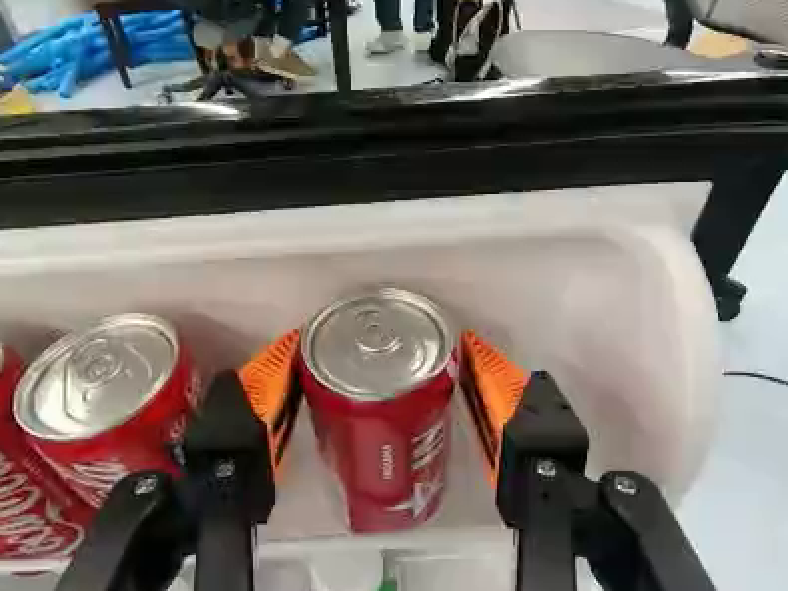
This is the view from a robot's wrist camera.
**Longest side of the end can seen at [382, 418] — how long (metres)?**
0.10 m.

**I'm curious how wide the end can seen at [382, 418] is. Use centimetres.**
It's about 5 cm across.

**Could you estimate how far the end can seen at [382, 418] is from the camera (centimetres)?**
It's roughly 16 cm from the lens.

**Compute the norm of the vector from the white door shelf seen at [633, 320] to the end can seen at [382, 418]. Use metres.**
Roughly 0.10 m.

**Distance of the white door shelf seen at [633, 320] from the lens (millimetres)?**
Maybe 179 mm.

